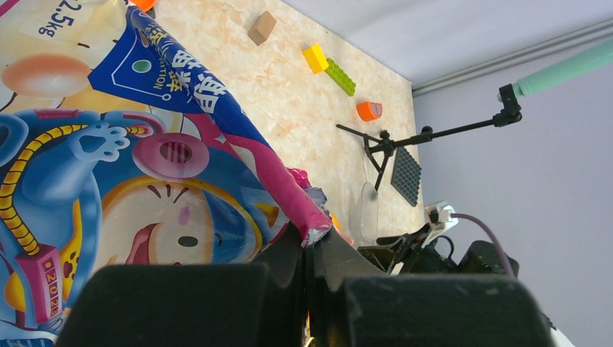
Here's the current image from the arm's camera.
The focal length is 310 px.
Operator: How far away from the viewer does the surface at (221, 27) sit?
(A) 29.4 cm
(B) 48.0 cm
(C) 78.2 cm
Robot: (B)
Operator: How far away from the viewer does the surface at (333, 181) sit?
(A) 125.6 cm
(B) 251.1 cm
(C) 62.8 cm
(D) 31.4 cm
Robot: (C)
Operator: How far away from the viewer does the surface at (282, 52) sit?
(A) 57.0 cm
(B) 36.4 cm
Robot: (A)
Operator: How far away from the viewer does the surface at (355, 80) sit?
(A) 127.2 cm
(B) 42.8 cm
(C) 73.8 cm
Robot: (C)
